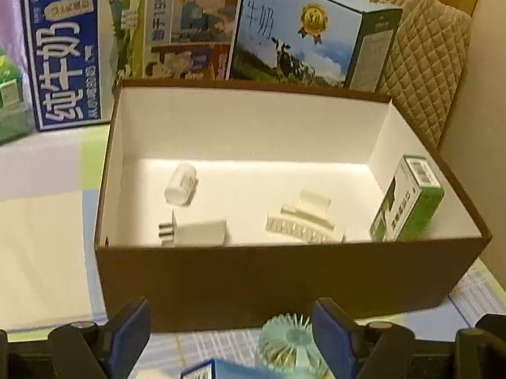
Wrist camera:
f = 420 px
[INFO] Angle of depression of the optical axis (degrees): 41°
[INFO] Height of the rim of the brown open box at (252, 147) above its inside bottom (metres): 0.11 m
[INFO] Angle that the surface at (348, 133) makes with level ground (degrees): 89°
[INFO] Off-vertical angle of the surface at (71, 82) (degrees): 1°
